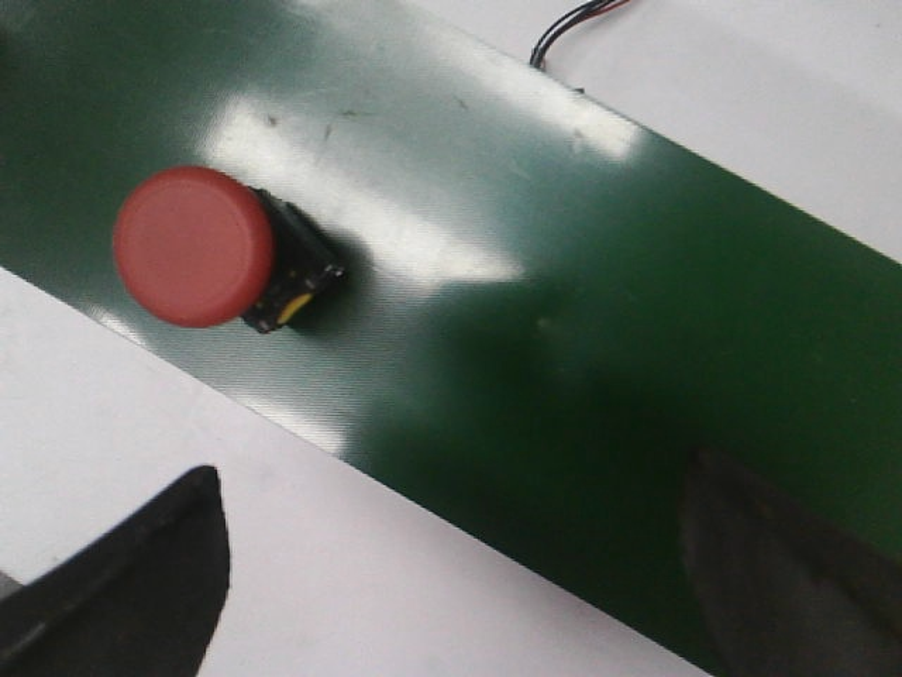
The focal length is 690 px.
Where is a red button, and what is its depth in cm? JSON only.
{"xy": [192, 236], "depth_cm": 16.6}
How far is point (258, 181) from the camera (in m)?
0.24
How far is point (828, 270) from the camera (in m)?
0.22
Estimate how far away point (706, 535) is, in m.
0.10
